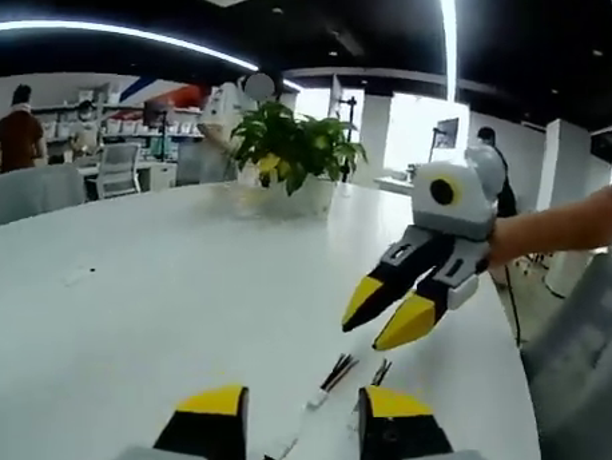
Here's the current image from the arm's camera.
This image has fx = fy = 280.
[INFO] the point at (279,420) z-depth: 17 centimeters
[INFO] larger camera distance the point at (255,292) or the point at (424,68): the point at (424,68)
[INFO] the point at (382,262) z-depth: 24 centimeters
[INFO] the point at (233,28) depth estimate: 376 centimeters
